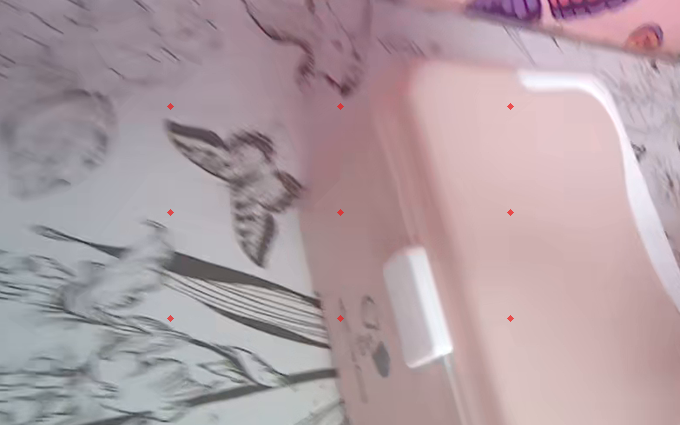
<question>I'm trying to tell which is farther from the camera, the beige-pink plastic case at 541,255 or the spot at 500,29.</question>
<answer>That's the spot at 500,29.</answer>
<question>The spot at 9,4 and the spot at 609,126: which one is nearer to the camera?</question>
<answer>Should be the spot at 609,126.</answer>
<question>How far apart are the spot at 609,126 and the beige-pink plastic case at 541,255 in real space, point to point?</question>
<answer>0.10 m or so.</answer>
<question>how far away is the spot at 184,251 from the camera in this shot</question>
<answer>The spot at 184,251 sits about 0.37 m away.</answer>
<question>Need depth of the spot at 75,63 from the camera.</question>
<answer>0.38 m, roughly.</answer>
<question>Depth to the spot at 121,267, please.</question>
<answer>0.35 m or so.</answer>
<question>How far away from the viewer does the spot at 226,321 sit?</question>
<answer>Roughly 0.36 m from the viewpoint.</answer>
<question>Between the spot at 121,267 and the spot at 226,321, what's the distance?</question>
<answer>~0.06 m</answer>
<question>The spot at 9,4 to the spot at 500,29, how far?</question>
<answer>Estimated: 0.37 m.</answer>
